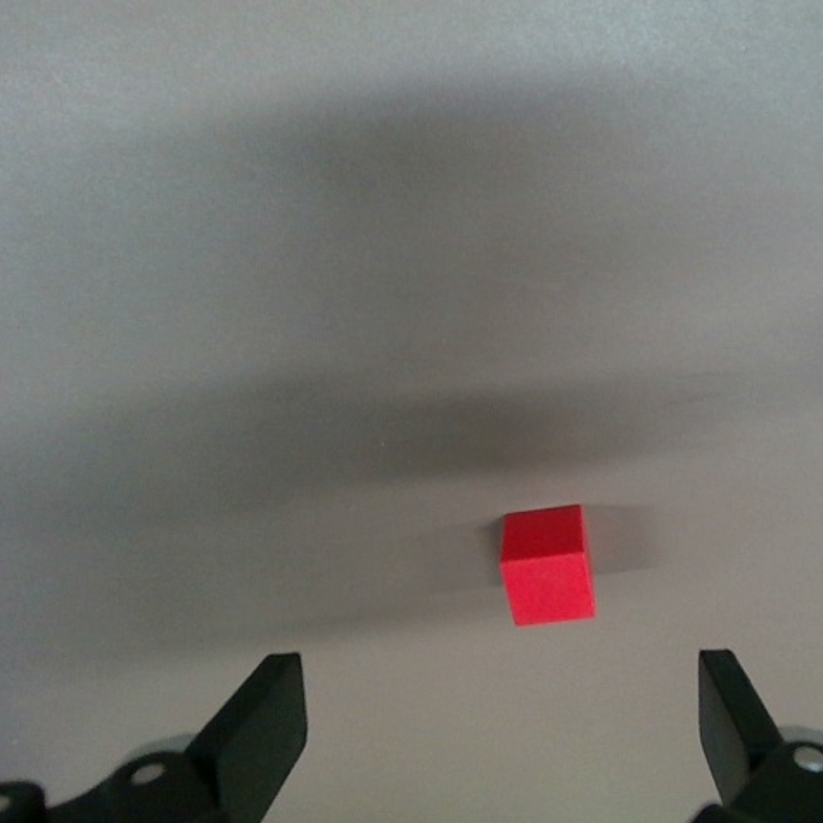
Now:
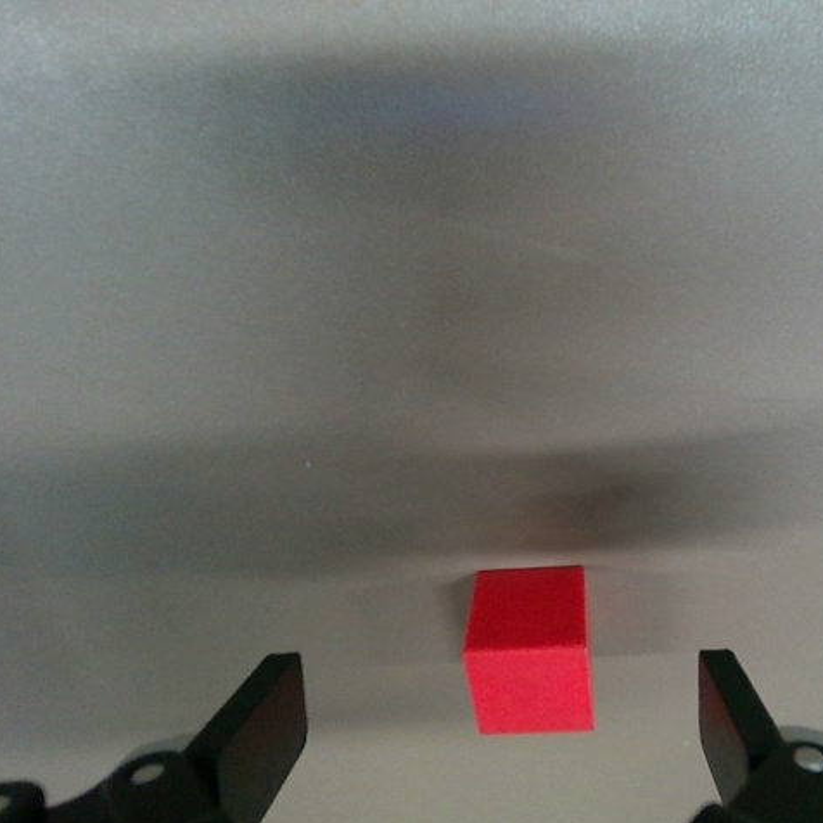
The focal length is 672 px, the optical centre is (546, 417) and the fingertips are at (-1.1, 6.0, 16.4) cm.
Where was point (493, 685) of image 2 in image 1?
[522, 586]
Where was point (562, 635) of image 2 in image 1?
[568, 545]
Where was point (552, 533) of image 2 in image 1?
[557, 478]
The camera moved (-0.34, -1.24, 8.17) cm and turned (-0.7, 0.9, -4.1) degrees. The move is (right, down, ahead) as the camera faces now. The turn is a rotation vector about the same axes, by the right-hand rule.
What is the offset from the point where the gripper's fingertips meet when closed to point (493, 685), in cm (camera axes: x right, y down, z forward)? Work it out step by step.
Same point in image 1: (522, 586)
Lens distortion: small
Corrected for the turn = (522, 586) rotated by (0.7, -0.9, 4.1) degrees = (500, 575)
Shift in y = 575 - 685 = -110 px
Pixels from centre = 575 - 417 = 158 px
Depth = (focal length · move down - pixels from centre · move ahead) / shift = (672 · (-1.24) - 158 · 8.17) / (-110) = (-833.28 - 1290.86) / (-110) = -2124.14 / (-110) = 19.3 cm
Right of the camera = (x - centre x) · depth / focal length = (493 - 546) · 19.3 / 672 = -1.5 cm
Down from the camera = (y - centre y) · depth / focal length = (685 - 417) · 19.3 / 672 = 7.7 cm
Offset = (right, down, depth) - fingertips = (-1.5, 7.7, 19.3) - (-1.1, 6.0, 16.4) = (-0.4, 1.7, 2.9) cm
Is that point where the fingertips would close? no
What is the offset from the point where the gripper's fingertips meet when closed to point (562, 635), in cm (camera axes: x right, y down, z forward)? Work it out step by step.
Same point in image 1: (568, 545)
Lens distortion: small
Corrected for the turn = (568, 545) rotated by (0.7, -0.9, 4.1) degrees = (549, 537)
Shift in y = 537 - 635 = -98 px
Pixels from centre = 537 - 417 = 120 px
Depth = (focal length · move down - pixels from centre · move ahead) / shift = (672 · (-1.24) - 120 · 8.17) / (-98) = (-833.28 - 980.4) / (-98) = -1813.68 / (-98) = 18.5 cm
Right of the camera = (x - centre x) · depth / focal length = (562 - 546) · 18.5 / 672 = 0.4 cm
Down from the camera = (y - centre y) · depth / focal length = (635 - 417) · 18.5 / 672 = 6.0 cm
Offset = (right, down, depth) - fingertips = (0.4, 6.0, 18.5) - (-1.1, 6.0, 16.4) = (1.5, 0.0, 2.1) cm
Is that point where the fingertips would close? no
